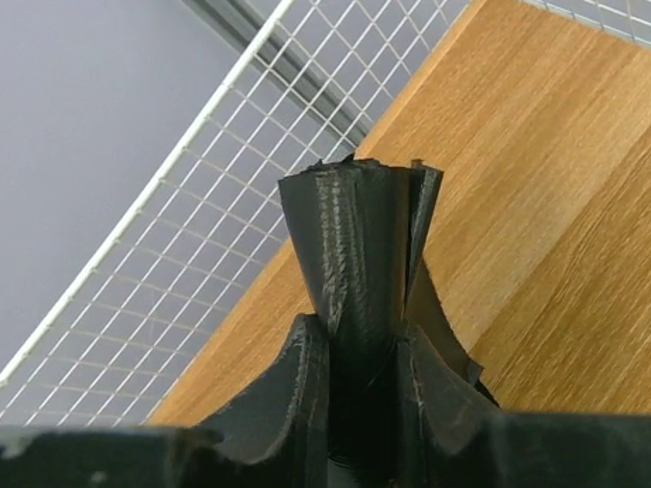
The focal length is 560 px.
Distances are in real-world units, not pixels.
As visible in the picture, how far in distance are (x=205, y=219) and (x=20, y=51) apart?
0.534 feet

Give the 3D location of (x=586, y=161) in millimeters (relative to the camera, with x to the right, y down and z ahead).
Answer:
(89, -28, 181)

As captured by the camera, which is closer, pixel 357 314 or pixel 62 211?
pixel 357 314

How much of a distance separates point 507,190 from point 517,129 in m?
0.024

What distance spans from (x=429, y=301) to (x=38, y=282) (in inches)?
11.43

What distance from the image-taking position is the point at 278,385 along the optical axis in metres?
0.094

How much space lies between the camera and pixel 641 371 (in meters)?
0.151

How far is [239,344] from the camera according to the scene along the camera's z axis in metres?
0.242

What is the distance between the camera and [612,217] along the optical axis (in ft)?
0.559

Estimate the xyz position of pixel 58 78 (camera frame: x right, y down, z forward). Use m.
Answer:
(-0.176, -0.110, 0.387)

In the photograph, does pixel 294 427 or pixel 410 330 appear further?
pixel 410 330

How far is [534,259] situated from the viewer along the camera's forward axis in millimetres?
180

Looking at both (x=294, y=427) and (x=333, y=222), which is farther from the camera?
(x=333, y=222)

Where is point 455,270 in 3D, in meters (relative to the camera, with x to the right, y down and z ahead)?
(0.047, 0.010, 0.195)

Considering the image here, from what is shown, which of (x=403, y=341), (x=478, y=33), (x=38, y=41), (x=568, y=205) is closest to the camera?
(x=403, y=341)

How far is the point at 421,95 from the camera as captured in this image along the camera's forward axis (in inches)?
9.10

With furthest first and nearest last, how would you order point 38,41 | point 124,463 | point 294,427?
1. point 38,41
2. point 294,427
3. point 124,463

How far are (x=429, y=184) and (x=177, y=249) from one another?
1.041 ft

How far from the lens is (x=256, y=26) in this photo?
1.746ft

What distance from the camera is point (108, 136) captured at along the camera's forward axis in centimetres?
41.5

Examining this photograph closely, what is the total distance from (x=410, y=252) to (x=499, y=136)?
0.086m

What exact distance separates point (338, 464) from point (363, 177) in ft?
0.209

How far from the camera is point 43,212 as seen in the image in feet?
1.204
